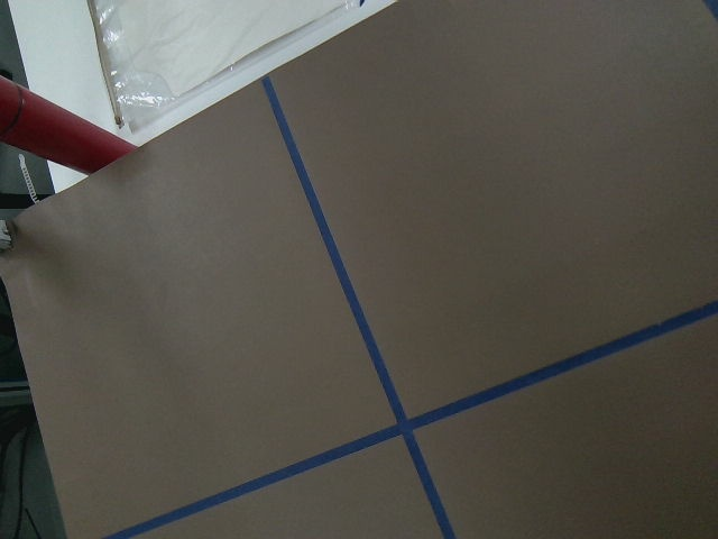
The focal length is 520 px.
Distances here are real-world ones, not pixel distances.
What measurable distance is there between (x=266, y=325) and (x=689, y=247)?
38.6cm

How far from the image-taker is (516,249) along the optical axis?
1.536 feet

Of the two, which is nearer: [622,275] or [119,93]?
[622,275]

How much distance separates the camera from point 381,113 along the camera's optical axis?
0.522 meters

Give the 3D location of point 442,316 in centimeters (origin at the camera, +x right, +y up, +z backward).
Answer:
(7.6, -4.0, -47.9)

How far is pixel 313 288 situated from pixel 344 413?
0.409ft

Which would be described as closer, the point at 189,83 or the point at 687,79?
the point at 687,79

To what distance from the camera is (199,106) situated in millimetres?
688

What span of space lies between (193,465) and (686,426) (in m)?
0.450

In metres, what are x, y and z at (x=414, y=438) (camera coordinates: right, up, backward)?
(0.050, -0.150, -0.473)

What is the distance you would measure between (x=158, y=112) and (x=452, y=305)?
48.7 cm

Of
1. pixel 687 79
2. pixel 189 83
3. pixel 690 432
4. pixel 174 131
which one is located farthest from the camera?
pixel 189 83

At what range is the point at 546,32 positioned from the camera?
0.486 meters

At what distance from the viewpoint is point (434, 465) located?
0.464 meters

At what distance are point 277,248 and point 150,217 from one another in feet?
0.530

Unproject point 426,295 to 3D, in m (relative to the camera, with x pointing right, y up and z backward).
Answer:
(0.063, -0.022, -0.485)

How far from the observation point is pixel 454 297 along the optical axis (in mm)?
478

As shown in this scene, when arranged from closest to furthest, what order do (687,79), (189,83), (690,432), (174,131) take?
(690,432) → (687,79) → (174,131) → (189,83)

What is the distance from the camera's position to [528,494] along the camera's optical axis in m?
0.439

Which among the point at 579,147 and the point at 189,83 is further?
the point at 189,83

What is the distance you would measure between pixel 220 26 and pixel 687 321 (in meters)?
0.643

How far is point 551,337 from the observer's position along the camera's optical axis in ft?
1.478

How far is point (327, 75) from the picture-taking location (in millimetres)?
545
